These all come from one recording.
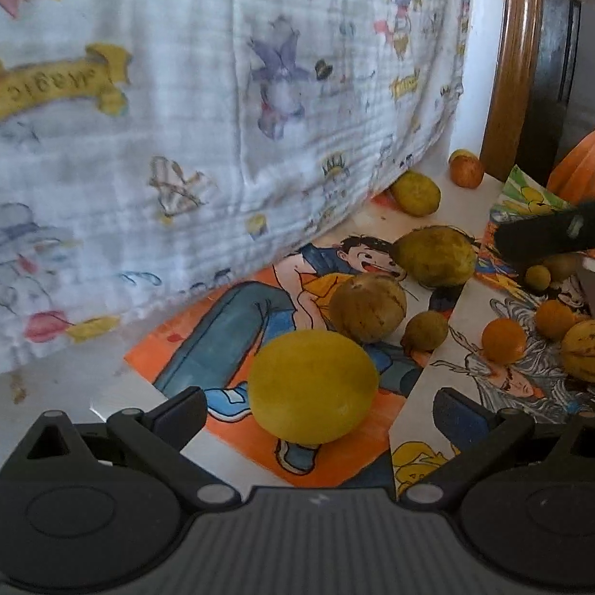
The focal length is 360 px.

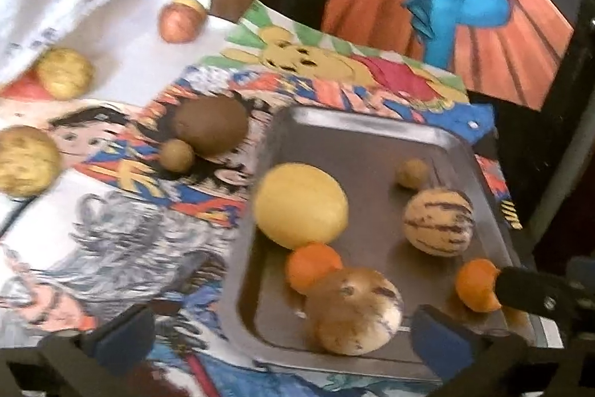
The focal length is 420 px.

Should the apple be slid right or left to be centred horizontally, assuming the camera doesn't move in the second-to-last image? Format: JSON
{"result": "left"}
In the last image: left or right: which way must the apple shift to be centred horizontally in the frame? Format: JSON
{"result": "right"}
